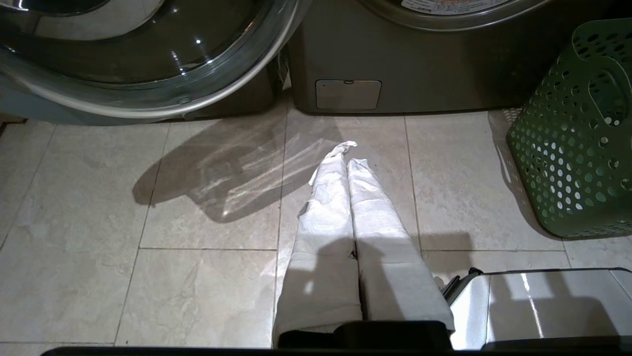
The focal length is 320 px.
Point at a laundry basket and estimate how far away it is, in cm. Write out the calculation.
Location: (569, 137)
Endpoints: (569, 45), (569, 237)
Span in pixels = 237 − 45 = 192 px
True span ≈ 39.9 cm
Distance from the camera = focal length × true span / span in pixels = 320 × 39.9 / 192 = 66.5 cm
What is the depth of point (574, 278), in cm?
46.0
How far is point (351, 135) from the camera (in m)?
0.88
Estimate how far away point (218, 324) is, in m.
0.68
